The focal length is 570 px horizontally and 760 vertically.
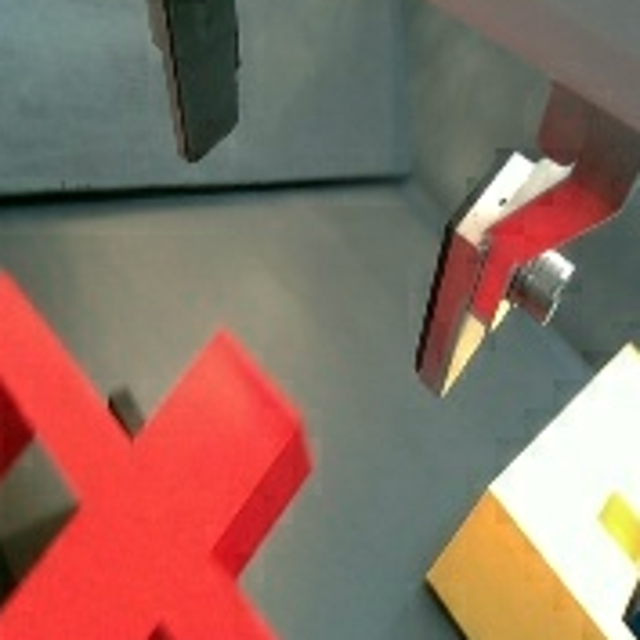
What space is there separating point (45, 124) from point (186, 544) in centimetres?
23.4

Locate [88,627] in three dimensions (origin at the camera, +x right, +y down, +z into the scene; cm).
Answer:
(-5.2, 5.2, 12.2)

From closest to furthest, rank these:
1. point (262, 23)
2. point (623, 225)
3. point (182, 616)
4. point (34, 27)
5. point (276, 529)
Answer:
point (182, 616), point (276, 529), point (34, 27), point (262, 23), point (623, 225)

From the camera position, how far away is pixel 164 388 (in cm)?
25.9

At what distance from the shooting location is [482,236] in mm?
105

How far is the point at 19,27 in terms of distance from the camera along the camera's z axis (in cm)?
28.7

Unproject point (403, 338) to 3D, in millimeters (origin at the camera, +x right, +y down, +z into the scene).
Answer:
(56, 10, 387)

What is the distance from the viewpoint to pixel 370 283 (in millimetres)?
413

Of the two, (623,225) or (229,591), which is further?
(623,225)

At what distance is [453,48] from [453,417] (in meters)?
0.30

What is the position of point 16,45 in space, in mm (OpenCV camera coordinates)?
(-157, -107, 284)

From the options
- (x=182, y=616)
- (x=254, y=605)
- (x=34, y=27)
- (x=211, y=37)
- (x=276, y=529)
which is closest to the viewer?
(x=182, y=616)

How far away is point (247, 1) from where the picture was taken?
16.41 inches

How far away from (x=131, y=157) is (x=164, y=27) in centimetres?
21.2

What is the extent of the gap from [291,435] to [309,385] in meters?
0.17

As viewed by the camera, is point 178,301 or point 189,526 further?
point 178,301

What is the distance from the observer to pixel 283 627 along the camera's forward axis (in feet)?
0.70

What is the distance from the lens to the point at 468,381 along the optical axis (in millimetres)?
392

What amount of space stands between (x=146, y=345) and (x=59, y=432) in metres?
0.13

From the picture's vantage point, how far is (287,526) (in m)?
0.24

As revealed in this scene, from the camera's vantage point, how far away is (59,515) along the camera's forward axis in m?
0.19

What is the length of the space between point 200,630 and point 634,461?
0.870 feet

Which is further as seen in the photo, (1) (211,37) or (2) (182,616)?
(1) (211,37)
